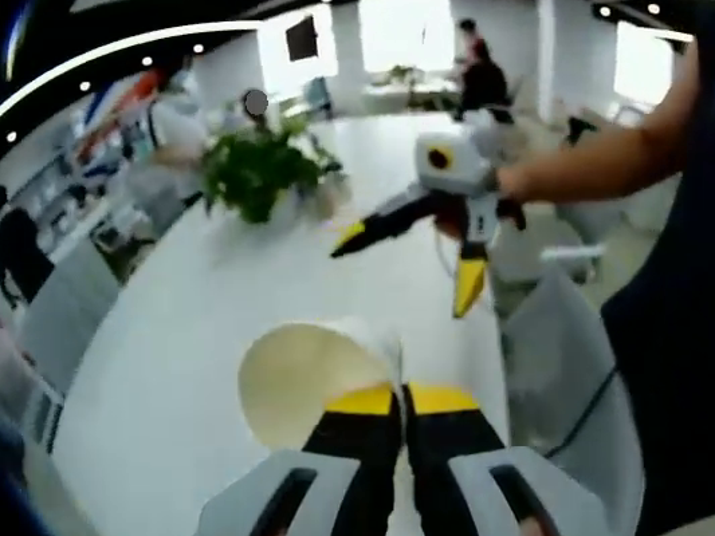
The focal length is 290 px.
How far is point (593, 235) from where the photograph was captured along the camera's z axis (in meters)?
0.92

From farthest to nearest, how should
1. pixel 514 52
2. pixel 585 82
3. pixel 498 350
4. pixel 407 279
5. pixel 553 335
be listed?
pixel 514 52 → pixel 585 82 → pixel 407 279 → pixel 498 350 → pixel 553 335

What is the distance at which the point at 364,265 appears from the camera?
655mm

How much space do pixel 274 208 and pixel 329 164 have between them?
217 millimetres

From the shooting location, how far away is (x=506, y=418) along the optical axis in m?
0.34

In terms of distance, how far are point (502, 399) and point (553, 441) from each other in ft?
0.37

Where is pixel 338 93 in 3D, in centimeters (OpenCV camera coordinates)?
(-46.3, -338.3, 481.8)

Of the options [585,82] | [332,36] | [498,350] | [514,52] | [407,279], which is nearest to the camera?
[498,350]

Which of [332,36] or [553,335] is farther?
[332,36]

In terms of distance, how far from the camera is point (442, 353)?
1.500ft

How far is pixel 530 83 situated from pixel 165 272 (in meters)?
5.83

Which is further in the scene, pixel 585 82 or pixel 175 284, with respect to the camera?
pixel 585 82

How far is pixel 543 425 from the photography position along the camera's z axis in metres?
0.30

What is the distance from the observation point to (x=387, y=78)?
11.743ft

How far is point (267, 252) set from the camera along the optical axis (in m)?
0.77

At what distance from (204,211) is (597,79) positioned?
4.87 m

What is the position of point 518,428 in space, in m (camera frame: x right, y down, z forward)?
(0.247, 0.261, 0.350)

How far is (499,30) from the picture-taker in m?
3.24

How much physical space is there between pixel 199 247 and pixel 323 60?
206.76 inches

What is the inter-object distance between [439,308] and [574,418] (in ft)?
1.06

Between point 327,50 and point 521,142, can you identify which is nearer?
point 521,142

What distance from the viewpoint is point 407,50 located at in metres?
3.97

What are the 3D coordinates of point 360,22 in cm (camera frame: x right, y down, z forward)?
(-13.5, -443.9, 376.0)
